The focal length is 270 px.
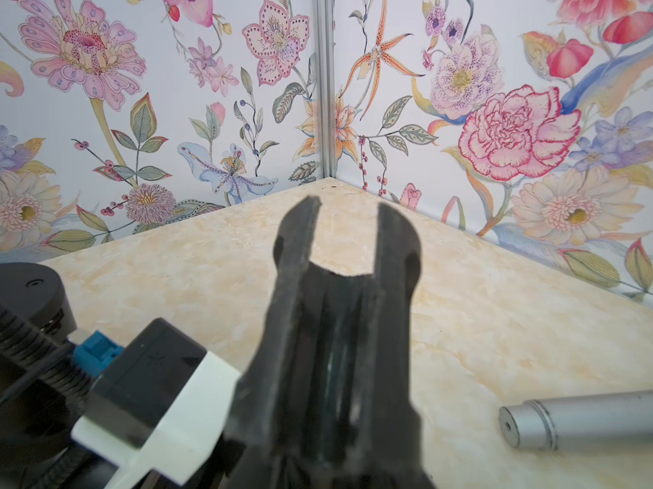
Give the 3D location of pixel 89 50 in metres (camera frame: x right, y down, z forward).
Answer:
(-0.383, -0.293, 0.432)

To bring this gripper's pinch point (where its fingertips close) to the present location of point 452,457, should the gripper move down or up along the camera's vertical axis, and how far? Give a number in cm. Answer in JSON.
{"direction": "down", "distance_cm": 10.7}

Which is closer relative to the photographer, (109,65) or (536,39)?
(536,39)

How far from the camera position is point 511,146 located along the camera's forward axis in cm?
41.9

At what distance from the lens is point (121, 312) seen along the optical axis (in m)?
0.35

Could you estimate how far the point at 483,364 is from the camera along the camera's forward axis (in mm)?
277

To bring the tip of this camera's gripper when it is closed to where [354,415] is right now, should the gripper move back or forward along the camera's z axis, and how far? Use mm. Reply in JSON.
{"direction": "back", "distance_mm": 46}

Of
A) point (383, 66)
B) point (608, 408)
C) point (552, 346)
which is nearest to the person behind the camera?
point (608, 408)

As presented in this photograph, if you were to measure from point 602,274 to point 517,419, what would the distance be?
1.024 feet

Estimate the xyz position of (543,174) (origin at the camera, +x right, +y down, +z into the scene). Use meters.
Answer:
(0.318, -0.097, 0.399)

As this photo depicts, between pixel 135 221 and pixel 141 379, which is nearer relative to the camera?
pixel 141 379

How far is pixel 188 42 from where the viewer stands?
1.641 ft

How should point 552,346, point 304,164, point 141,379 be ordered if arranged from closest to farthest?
point 141,379 < point 552,346 < point 304,164

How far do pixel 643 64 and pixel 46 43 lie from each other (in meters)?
0.79

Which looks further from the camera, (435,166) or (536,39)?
(435,166)

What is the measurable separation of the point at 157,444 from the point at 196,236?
1.470 feet

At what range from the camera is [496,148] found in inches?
17.17

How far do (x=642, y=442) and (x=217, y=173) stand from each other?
69.4cm

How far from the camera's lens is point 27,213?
0.46 meters

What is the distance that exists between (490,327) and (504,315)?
3.1cm

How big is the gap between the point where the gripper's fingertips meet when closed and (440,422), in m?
0.19

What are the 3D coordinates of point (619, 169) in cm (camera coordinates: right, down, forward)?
(36.4, -8.7, 33.6)

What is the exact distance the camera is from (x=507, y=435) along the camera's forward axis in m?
0.22

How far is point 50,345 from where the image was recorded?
115 millimetres

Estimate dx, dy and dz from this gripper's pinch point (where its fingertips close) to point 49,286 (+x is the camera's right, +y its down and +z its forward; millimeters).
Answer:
(-145, -27, 47)

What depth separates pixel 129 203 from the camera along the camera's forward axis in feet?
1.78

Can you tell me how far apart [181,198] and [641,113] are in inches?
28.94
